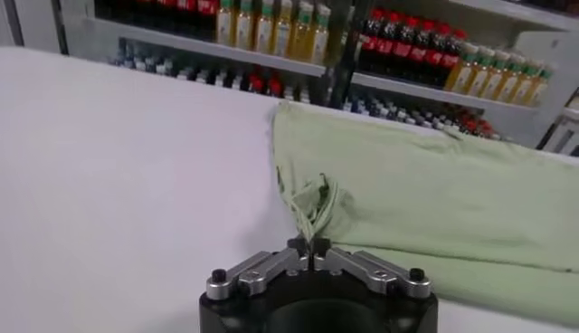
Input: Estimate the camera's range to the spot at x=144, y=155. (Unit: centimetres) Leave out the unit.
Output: 29.8
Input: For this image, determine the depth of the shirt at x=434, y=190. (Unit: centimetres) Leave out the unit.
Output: 35.9
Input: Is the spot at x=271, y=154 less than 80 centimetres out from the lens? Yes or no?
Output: Yes.
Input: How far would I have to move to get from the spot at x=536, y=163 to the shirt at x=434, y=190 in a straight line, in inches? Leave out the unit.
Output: 10.6
